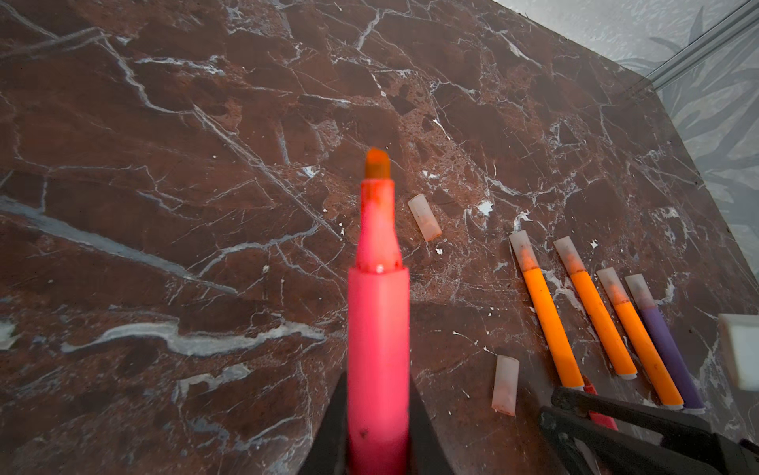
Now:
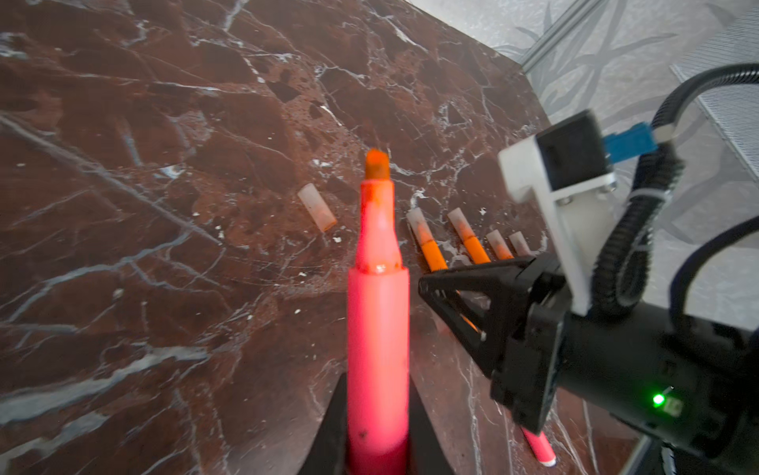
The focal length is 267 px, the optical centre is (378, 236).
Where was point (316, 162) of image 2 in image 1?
[424, 173]
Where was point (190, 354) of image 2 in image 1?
[311, 333]
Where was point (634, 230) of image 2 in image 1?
moved
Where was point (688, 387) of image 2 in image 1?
out of view
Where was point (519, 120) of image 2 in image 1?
[645, 144]
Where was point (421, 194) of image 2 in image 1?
[525, 216]
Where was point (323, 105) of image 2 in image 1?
[434, 118]
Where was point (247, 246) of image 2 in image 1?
hidden
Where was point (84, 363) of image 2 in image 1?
[239, 321]
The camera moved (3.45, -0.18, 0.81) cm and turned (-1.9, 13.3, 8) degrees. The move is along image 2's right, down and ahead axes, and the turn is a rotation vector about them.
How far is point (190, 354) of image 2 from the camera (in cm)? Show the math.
Same point in image 1: (311, 333)
Lens distortion: small
With the camera's turn undone = (311, 333) rotated by (1.9, -13.3, -8) degrees = (257, 344)
Disparity in x = 257 - 190 = 67 px
Pixels from centre = 257 - 378 = -121 px
Depth = (focal length × move right - pixels from centre × move ahead) / disparity = (267 × 3.45 - (-121) × 0.81) / 67 = (921.15 - (-98.01)) / 67 = 1019.16 / 67 = 15.2 cm
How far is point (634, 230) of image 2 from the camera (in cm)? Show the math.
Same point in image 1: it moved, so can't triangulate
Estimated depth ≈ 11.6 cm
